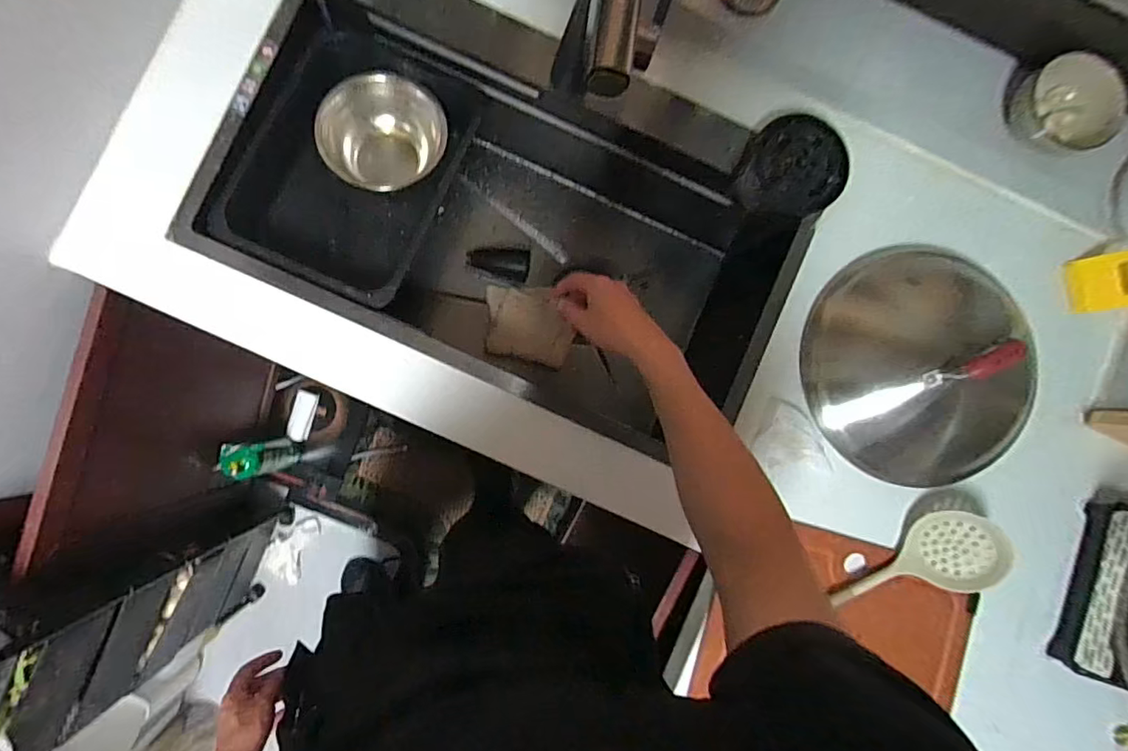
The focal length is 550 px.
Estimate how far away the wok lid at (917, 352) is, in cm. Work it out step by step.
Endpoints: (917, 246), (917, 489)
Physical size ≈ 29.4 cm
Apparent size = 489 − 246 = 243 px
Distance from the camera = focal length × physical size / apparent size = 550 × 29.4 / 243 = 66.5 cm
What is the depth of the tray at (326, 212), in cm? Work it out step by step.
Endpoints: (397, 53), (287, 273)
Physical size ≈ 34.0 cm
Apparent size = √((397 − 287)² + (273 − 53)²) = 246 px
Distance from the camera = focal length × physical size / apparent size = 550 × 34.0 / 246 = 76.0 cm
